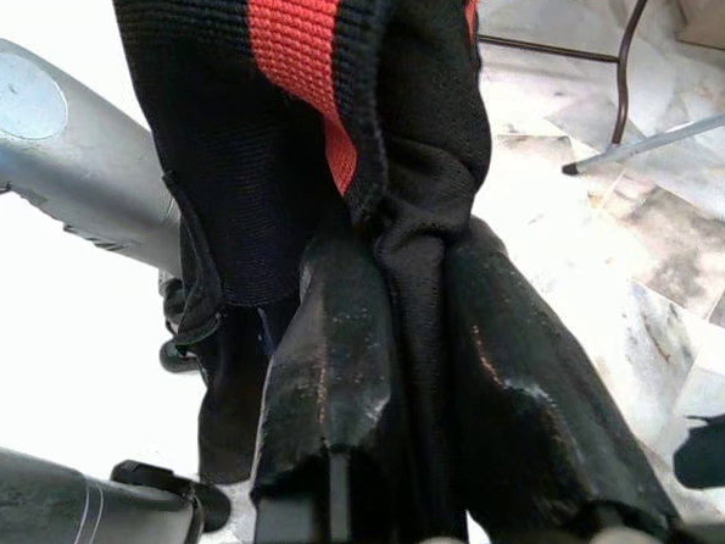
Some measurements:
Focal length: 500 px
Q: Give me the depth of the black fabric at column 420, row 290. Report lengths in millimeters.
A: I'd estimate 68 millimeters.
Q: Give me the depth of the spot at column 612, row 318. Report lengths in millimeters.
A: I'd estimate 988 millimeters.
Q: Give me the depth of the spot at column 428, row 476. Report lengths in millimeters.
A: I'd estimate 63 millimeters.
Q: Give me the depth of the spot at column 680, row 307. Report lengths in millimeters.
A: I'd estimate 1026 millimeters.
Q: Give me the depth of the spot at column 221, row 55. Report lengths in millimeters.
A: I'd estimate 73 millimeters.
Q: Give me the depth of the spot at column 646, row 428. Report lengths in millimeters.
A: I'd estimate 903 millimeters.
